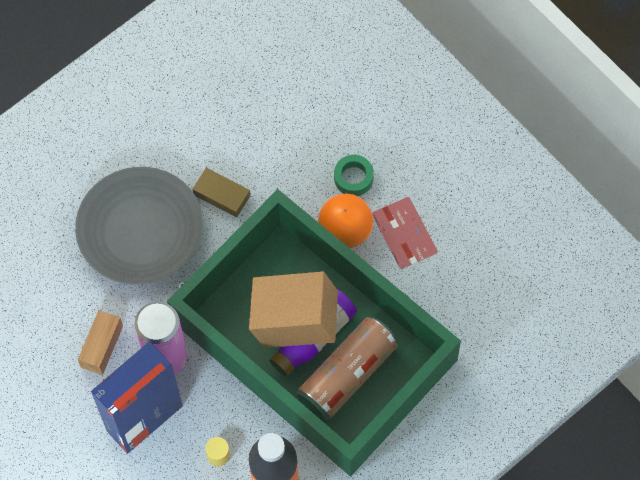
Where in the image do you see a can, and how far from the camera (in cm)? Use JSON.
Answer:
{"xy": [162, 332], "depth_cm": 232.9}

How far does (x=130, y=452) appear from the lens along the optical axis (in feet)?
7.918

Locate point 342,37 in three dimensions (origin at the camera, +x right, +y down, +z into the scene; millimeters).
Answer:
(30, -269, 2623)

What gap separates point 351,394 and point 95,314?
0.343m

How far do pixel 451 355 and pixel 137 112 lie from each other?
53.7 centimetres

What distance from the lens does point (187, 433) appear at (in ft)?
7.944

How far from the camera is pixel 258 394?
242.7 centimetres

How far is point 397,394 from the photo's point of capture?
2.358 meters

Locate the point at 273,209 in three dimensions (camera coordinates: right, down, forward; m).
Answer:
(-0.058, -0.038, 2.457)

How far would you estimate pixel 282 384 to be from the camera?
2.440 metres

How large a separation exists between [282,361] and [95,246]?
0.956ft

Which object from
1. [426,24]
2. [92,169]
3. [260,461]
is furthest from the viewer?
[426,24]

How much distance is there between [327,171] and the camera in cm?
255.0

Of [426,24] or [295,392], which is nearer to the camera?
[295,392]

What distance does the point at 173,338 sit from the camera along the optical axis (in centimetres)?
233.6

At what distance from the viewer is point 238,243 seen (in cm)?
243.5

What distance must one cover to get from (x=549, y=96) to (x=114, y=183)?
60.4 cm

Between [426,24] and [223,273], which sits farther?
[426,24]
